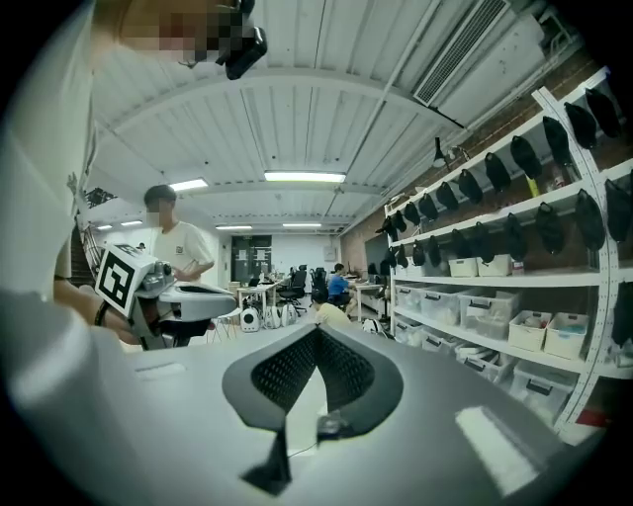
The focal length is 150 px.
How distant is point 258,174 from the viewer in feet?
8.17

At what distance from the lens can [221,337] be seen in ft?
6.71

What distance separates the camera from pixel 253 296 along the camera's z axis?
387.8 cm

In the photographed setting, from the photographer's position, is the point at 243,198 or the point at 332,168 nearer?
the point at 332,168

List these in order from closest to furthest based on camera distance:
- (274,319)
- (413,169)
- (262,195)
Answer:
1. (413,169)
2. (274,319)
3. (262,195)

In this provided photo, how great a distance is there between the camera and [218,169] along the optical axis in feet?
7.11

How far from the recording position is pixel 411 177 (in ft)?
6.67

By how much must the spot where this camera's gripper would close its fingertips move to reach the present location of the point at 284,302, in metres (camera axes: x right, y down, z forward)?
(-1.018, 1.499, 4.146)

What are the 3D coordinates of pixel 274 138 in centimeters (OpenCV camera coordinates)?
(-60.2, -152.7, 170.8)

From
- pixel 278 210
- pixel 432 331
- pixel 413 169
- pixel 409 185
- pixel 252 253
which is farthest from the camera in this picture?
pixel 252 253

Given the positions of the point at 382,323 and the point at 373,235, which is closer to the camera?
the point at 382,323

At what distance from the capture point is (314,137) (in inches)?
68.31

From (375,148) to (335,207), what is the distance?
92.48 inches

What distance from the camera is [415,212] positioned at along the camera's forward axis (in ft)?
4.34

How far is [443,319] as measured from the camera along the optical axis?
101.9 cm

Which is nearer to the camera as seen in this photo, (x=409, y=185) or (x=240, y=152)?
(x=240, y=152)

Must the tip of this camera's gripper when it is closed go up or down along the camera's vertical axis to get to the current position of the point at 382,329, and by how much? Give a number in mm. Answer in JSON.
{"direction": "down", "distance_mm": 940}

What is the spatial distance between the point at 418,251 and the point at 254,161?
2640mm

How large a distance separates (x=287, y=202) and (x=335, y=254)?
249.8 centimetres

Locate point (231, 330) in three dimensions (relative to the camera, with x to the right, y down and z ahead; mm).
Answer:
(-1623, 1492, 2369)

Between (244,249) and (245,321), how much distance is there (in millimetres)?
3265

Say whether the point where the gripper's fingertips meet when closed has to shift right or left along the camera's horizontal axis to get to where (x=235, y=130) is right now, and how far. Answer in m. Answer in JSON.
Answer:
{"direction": "left", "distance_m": 1.064}

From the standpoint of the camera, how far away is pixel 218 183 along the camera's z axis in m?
2.60

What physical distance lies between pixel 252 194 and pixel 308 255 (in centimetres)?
273.6

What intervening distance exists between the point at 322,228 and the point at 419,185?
349.1 cm

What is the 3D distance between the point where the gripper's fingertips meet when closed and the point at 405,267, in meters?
1.75

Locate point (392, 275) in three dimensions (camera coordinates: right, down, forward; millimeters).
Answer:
(959, 319, 1826)
